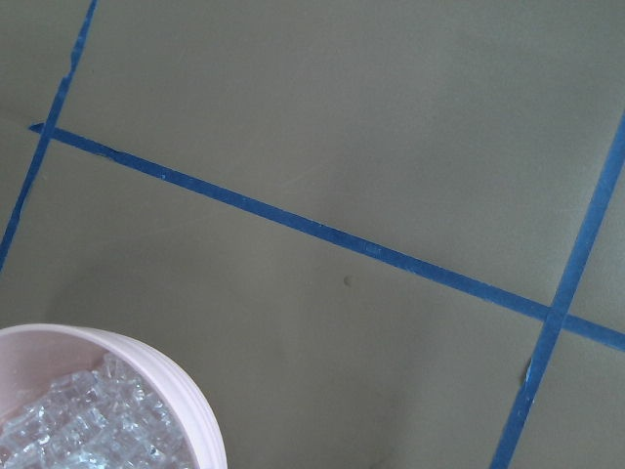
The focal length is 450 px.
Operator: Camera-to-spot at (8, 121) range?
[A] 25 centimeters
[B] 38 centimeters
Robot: B
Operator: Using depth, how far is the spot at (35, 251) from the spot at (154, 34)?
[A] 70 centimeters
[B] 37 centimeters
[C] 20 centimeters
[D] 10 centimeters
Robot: C
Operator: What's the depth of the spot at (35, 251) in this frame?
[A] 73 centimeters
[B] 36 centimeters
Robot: B
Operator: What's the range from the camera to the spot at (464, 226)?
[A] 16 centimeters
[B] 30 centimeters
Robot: B
